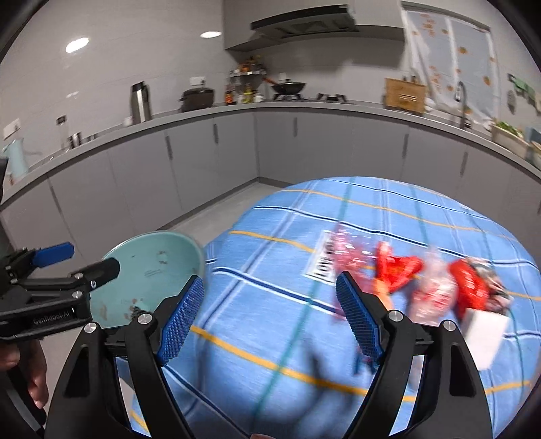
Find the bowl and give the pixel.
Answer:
[152,260]

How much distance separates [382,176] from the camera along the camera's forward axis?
123.9cm

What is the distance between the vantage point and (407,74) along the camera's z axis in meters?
1.11

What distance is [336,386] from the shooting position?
0.389ft

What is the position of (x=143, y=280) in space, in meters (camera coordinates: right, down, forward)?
(-0.251, 0.118, 0.356)

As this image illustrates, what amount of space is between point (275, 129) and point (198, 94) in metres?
0.69

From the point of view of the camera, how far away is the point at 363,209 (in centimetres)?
34.4

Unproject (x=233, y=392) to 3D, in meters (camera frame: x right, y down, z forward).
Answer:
(-0.027, 0.133, 0.120)

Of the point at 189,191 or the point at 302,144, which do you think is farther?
the point at 302,144

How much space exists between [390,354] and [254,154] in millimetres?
1889

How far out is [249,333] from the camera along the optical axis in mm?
164

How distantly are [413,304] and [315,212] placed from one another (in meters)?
0.21

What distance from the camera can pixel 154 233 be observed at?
0.34 m

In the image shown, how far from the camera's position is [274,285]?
21.4 cm

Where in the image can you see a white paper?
(484,334)

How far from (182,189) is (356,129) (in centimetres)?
124.9

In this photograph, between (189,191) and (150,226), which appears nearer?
(150,226)

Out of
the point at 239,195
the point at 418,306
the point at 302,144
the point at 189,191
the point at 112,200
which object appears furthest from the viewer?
the point at 239,195

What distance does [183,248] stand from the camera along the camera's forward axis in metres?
0.34

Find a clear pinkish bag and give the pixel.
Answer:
[433, 290]
